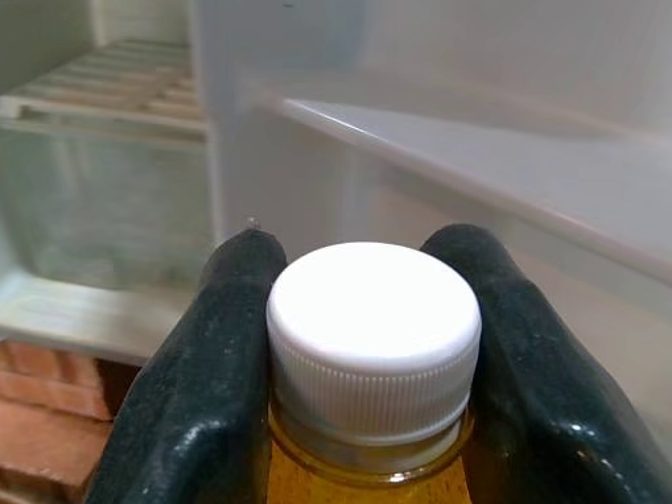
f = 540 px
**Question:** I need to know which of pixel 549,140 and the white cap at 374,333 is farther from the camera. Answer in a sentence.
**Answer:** Comparing how far pixel 549,140 and the white cap at 374,333 are from the camera, the farther is pixel 549,140.

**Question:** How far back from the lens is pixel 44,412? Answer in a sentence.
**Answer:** In this image, the depth of pixel 44,412 is roughly 733 millimeters.

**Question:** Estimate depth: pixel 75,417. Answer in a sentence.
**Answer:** In camera coordinates, pixel 75,417 has a depth of 729 millimeters.

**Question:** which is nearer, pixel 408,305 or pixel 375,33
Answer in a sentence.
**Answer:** Comparing pixel 408,305 with pixel 375,33, the nearer to the camera is pixel 408,305.

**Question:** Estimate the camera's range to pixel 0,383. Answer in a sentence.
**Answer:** Pixel 0,383 appears at a camera distance of 729 millimeters.

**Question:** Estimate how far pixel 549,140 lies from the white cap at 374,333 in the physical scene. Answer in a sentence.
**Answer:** distance from the white cap at 374,333 to pixel 549,140 is roughly 170 millimeters

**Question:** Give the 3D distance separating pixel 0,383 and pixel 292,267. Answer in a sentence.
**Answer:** The straight-line distance between pixel 0,383 and pixel 292,267 is 813 millimeters.

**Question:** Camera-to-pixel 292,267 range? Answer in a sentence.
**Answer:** The scene depth at pixel 292,267 is 75 millimeters.

